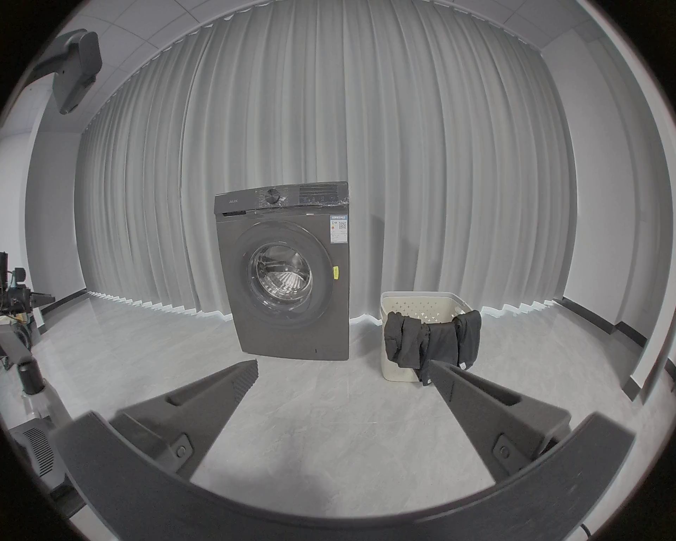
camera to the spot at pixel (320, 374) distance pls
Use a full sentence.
The z-distance from the camera to the spot at pixel (320, 374) is 0.808 metres.
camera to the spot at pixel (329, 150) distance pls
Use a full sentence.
The z-distance from the camera to the spot at pixel (329, 150) is 1.029 metres.
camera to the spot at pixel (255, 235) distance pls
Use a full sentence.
The z-distance from the camera to the spot at pixel (255, 235) is 0.735 metres.
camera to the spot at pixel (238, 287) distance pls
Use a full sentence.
The z-distance from the camera to the spot at pixel (238, 287) is 0.791 metres.
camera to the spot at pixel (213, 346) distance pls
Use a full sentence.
The z-distance from the camera to the spot at pixel (213, 346) is 0.965 metres.
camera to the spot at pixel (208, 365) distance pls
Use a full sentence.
The z-distance from the camera to the spot at pixel (208, 365) is 0.803 metres.
